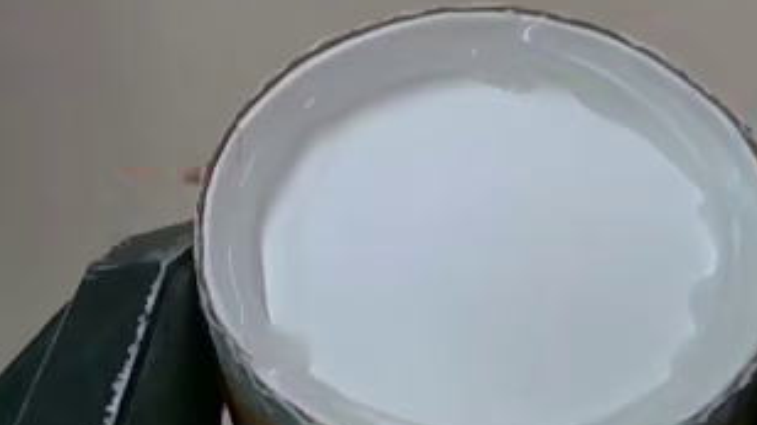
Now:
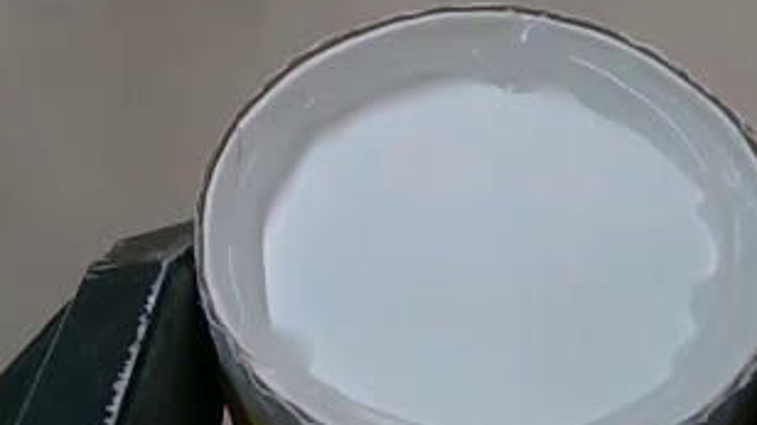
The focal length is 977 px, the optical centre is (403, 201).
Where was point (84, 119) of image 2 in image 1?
out of view
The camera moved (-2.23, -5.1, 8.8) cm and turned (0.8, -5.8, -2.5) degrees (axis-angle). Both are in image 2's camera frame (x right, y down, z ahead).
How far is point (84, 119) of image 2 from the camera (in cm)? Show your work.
In image 1: out of view, so can't triangulate
Depth by eye ~ 21.8 cm
